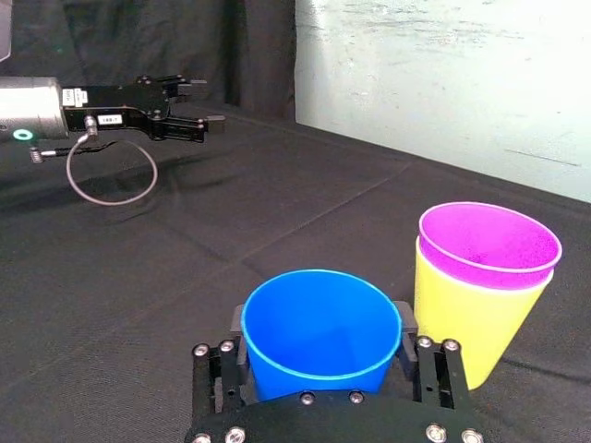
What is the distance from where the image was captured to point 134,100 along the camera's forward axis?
362mm

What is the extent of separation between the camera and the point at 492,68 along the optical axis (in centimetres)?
64.5

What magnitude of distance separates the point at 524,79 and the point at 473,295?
2.030 ft

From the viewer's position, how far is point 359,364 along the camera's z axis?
0.182m

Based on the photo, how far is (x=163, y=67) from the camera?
2.530 feet

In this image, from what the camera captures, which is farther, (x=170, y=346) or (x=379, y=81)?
(x=379, y=81)

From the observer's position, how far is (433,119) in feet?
2.499

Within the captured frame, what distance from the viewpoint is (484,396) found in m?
0.203

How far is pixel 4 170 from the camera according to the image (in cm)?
50.2

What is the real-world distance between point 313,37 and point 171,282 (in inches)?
32.71

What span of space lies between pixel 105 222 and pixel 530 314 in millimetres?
389

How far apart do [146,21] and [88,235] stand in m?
0.559

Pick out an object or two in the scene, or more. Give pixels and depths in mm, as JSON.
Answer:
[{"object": "blue cup", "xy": [319, 333], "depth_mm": 187}]

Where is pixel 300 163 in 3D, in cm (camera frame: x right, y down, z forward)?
(0.2, -8.8, 50.6)

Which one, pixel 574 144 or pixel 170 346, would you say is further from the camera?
pixel 574 144

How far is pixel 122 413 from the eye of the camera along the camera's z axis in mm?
197

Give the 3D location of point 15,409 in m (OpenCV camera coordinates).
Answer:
(-0.157, 0.101, 0.200)

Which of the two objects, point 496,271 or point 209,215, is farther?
point 209,215
